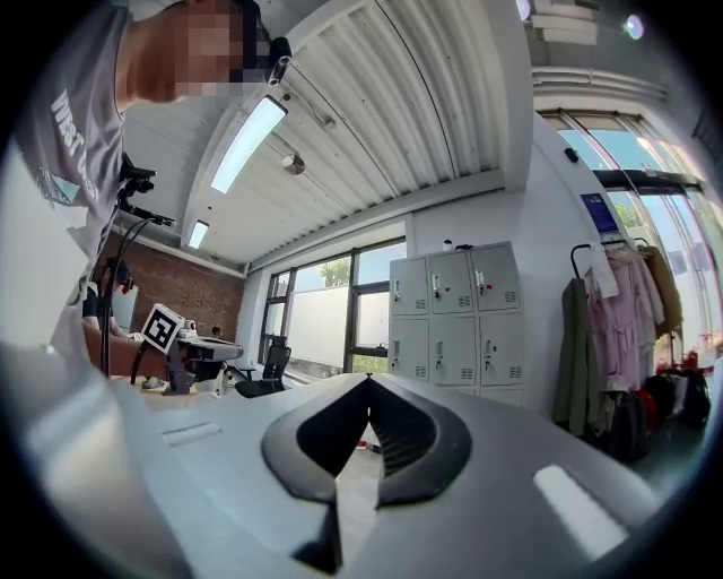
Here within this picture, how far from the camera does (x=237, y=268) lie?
445.5 cm

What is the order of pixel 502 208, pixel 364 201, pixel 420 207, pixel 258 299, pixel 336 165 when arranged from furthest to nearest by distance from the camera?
pixel 258 299
pixel 364 201
pixel 420 207
pixel 336 165
pixel 502 208

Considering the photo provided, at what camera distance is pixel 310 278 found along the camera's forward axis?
3.348m

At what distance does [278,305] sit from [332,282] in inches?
69.97

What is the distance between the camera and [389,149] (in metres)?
1.391

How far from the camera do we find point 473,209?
1.488 m

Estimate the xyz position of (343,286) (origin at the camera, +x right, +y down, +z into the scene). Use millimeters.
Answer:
(-288, 2, 2730)

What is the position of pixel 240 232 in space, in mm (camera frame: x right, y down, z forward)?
(-2376, -1057, 2851)

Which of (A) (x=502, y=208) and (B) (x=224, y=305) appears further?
(B) (x=224, y=305)

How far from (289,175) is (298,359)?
2.963 meters

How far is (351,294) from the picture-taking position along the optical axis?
2468mm

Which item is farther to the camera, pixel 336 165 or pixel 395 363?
pixel 336 165

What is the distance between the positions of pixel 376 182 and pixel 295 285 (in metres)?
2.712

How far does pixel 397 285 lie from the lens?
1.280 m

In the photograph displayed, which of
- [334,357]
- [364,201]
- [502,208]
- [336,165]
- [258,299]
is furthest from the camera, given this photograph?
[258,299]

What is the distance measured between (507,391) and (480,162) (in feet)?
6.636

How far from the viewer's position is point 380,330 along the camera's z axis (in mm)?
2137

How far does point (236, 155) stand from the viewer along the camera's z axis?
1.042 meters

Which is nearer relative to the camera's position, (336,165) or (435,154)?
(435,154)

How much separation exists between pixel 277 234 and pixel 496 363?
351.3 centimetres

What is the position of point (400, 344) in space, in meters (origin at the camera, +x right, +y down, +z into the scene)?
(0.267, 0.400, 1.137)

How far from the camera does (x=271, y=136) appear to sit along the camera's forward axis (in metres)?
1.204

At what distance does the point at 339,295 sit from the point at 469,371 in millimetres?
2169
